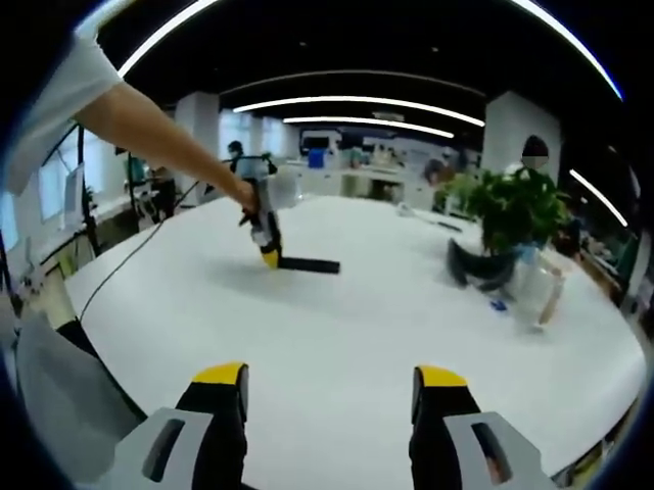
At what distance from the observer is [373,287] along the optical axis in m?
0.411

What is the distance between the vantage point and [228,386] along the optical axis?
8.0 cm

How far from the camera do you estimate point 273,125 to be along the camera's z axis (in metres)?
3.756

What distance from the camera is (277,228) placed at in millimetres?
422

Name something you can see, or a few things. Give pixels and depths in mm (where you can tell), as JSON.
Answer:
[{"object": "plant", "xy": [516, 209]}, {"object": "remote", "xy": [311, 265], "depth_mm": 453}]

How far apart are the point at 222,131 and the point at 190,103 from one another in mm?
885

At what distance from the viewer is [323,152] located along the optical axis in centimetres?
291.0

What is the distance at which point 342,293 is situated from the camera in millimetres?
388

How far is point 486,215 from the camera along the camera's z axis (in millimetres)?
416

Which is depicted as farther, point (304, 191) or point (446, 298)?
point (304, 191)

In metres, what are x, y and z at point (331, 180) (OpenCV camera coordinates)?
(0.043, -0.987, 2.467)

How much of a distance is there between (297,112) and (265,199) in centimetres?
448.2

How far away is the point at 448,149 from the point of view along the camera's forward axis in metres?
3.146

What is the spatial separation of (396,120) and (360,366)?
4.521 m

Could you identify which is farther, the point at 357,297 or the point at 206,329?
the point at 357,297

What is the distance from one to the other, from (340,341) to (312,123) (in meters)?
4.623

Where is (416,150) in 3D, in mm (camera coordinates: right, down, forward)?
(1624, -2058, 3358)

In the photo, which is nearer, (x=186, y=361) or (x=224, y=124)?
(x=186, y=361)
